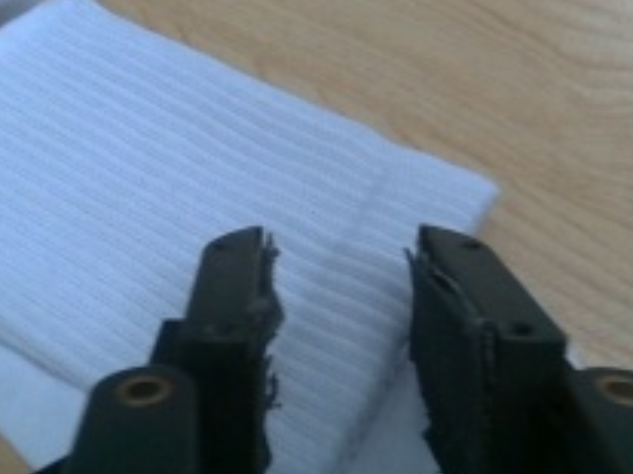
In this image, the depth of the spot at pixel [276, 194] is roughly 13.6 centimetres.
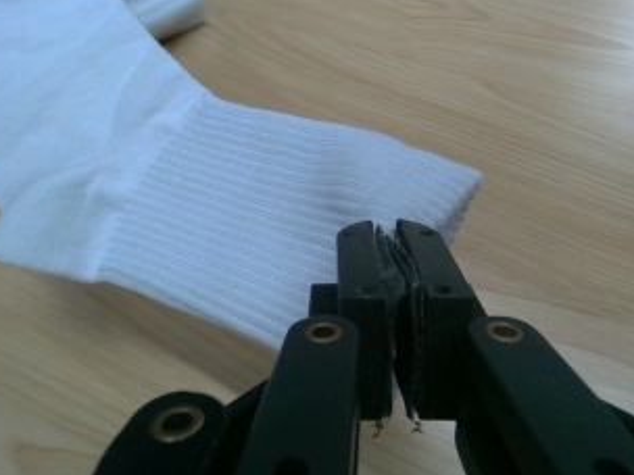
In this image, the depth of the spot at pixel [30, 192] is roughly 16.2 centimetres.
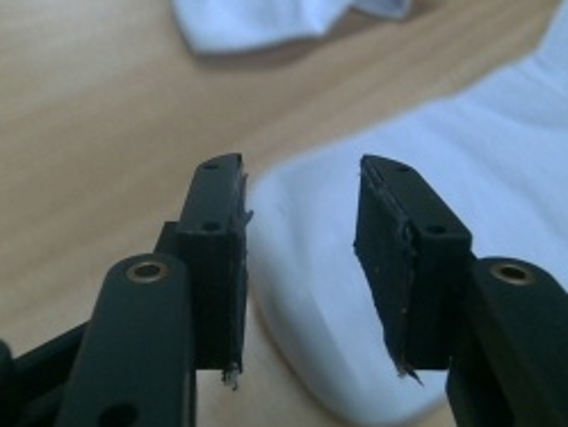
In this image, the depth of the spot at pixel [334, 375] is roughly 14.0 centimetres.
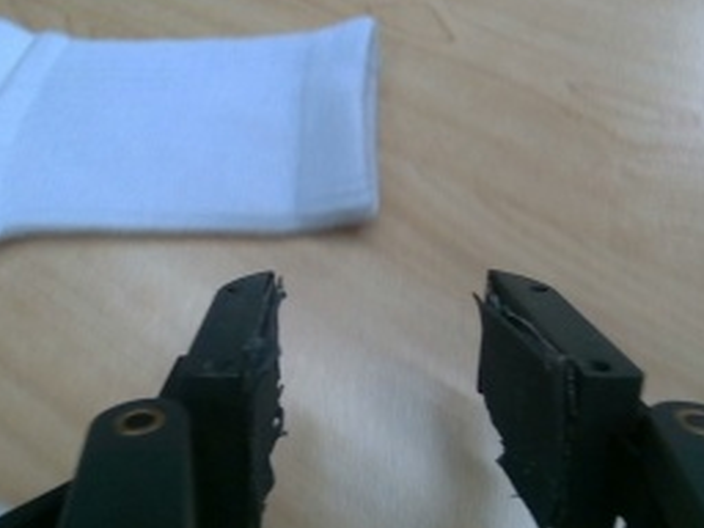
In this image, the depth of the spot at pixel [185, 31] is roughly 19.7 centimetres.
